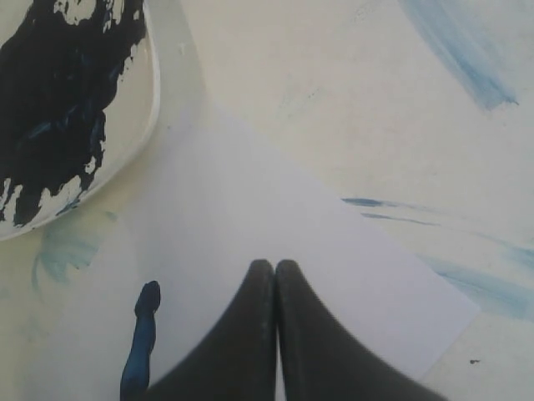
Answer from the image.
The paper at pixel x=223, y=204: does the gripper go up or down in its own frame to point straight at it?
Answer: Down.
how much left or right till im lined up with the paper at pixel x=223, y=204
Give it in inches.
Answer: Left by 1.0 inches.
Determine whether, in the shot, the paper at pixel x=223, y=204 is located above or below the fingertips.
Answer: Above.
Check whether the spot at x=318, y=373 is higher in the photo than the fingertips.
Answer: No.
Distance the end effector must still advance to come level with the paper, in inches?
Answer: 4.9 inches.
